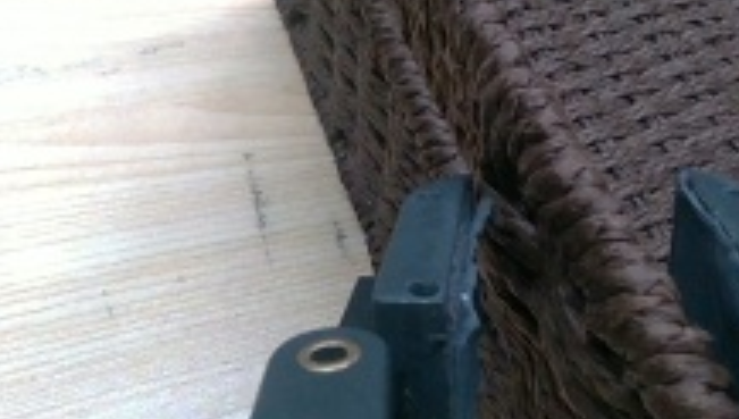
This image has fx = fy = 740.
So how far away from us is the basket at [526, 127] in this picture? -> 0.09 m
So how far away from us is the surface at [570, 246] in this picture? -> 0.08 m
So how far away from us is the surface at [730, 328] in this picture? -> 0.08 m
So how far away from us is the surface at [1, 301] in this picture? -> 0.21 m
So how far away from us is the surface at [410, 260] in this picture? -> 0.08 m
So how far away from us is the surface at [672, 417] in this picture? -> 0.07 m
